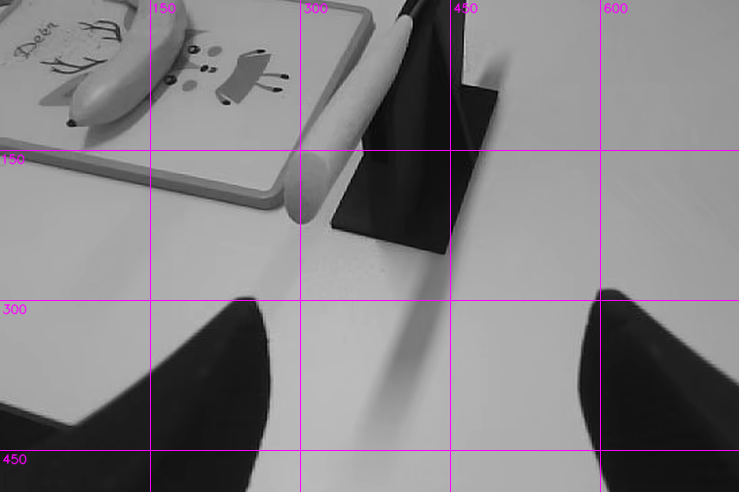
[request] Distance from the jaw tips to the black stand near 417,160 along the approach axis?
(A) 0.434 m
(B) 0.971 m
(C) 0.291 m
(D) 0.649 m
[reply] C
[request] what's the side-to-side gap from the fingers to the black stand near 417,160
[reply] Left by 0.001 m
